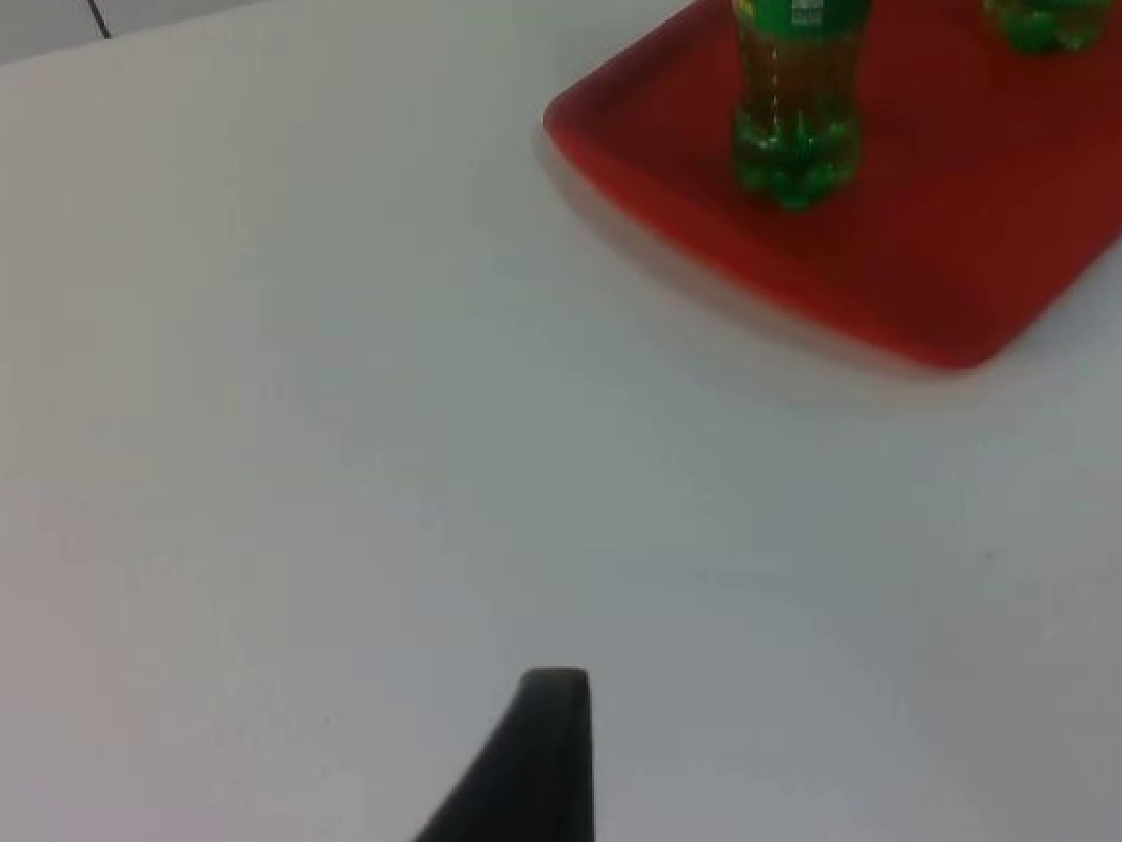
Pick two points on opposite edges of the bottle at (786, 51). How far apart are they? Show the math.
Real size ≈ 4.9 cm
Endpoints: (740, 51), (858, 51)
Apparent size = 858 − 740 = 118 px
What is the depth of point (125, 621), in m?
0.46
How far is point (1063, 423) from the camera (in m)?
0.49
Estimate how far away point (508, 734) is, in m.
0.10
